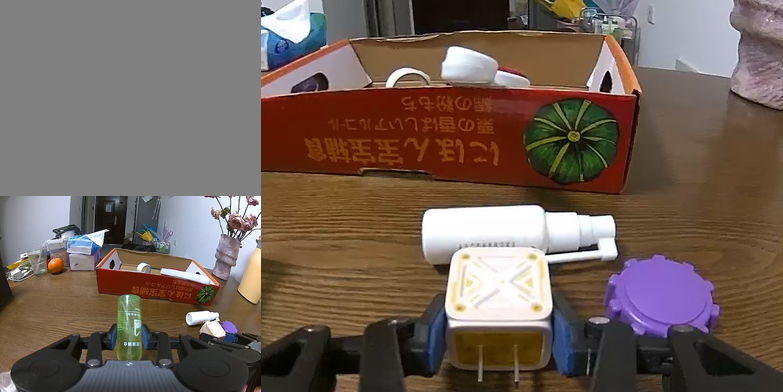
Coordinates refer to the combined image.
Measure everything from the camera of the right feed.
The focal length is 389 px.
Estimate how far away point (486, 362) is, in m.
0.129
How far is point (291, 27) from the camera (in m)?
0.400
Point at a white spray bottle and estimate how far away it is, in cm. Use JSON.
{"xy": [492, 234], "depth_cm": 18.1}
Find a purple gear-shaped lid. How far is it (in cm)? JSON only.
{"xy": [662, 302], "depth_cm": 15.3}
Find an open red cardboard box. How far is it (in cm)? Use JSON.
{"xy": [420, 143], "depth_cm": 25.4}
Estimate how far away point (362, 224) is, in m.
0.234
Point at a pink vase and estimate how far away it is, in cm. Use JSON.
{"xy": [773, 43], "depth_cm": 37.6}
